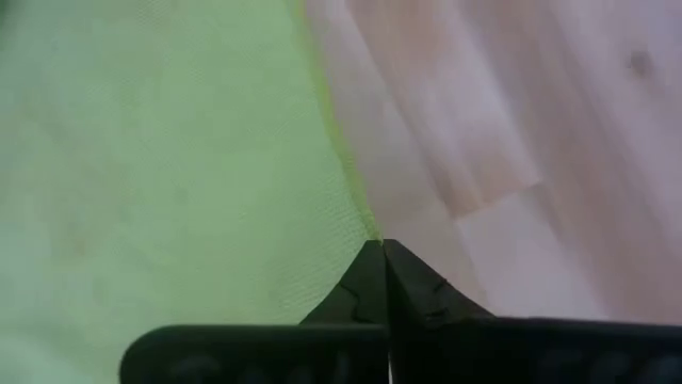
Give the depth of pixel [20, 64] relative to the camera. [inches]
7.2
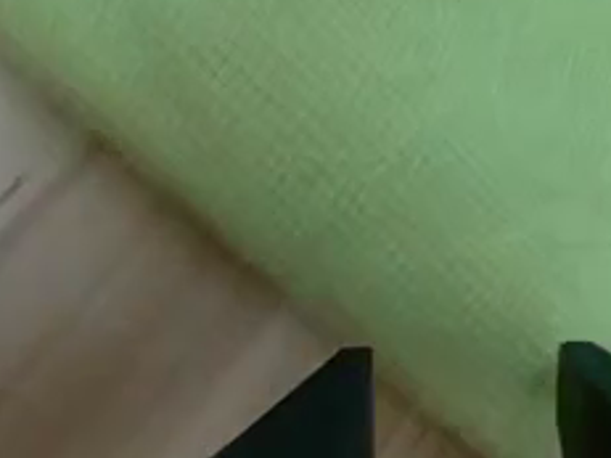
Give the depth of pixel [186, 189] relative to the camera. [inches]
4.4
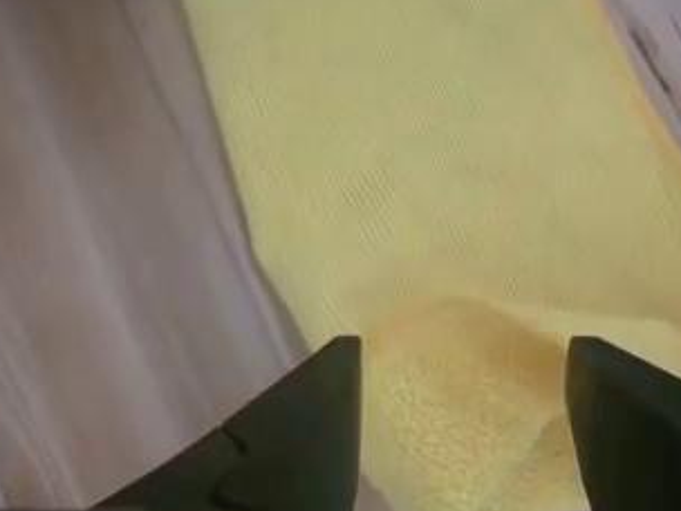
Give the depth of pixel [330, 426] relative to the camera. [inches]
3.1
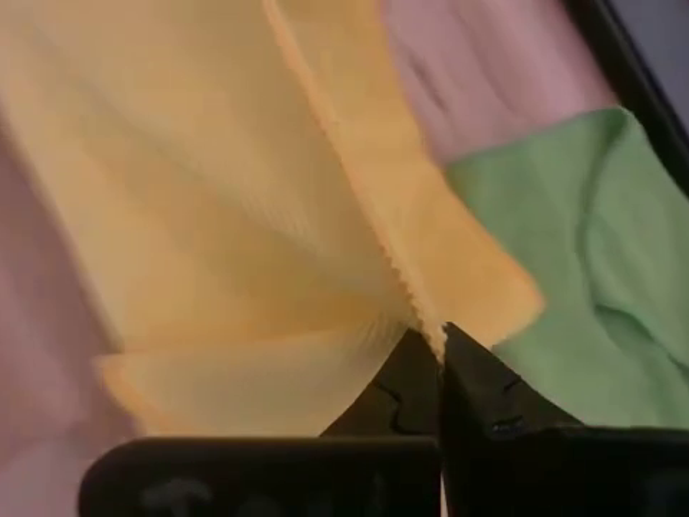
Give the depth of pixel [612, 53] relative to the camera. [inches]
11.9
